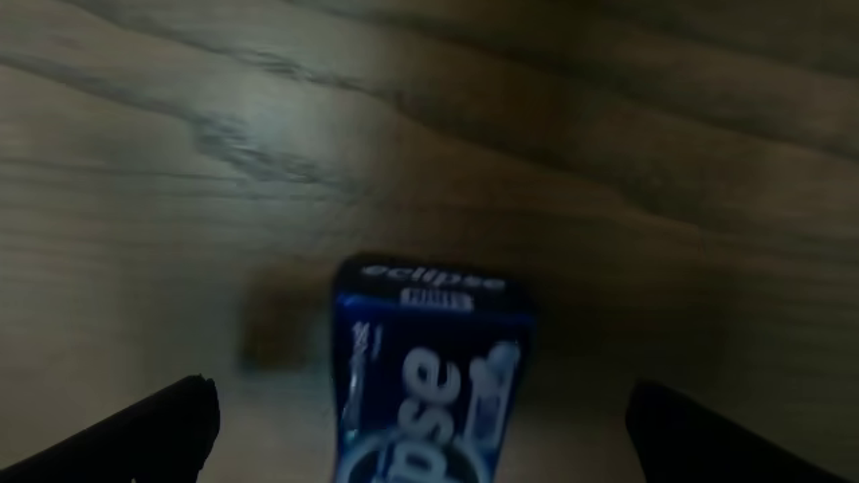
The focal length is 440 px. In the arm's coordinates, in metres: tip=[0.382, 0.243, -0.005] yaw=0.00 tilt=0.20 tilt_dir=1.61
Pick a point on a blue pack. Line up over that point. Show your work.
Blue pack: pixel (430, 383)
Where the gripper would land: (428, 380)
Offset right in the image ≈ 0.001 m
Offset up in the image ≈ 0.010 m
Image right, in the arm's axes = (cos(yaw), sin(yaw)) = (cos(0.00), sin(0.00)) = (1.000, 0.000)
Image up, in the arm's axes = (-sin(yaw), cos(yaw)) = (0.000, 1.000)
Move = offset right · image right + offset up · image up = 0.001 · (1.000, 0.000) + 0.010 · (0.000, 1.000) = (0.001, 0.010) m
Target = tip + move = (0.382, 0.243) + (0.001, 0.010) = (0.383, 0.253) m
Distance to move = √(0.001² + 0.010²) = 0.010 m
Lined up already (within 0.02 m)? 0.010 < 0.02, so yes
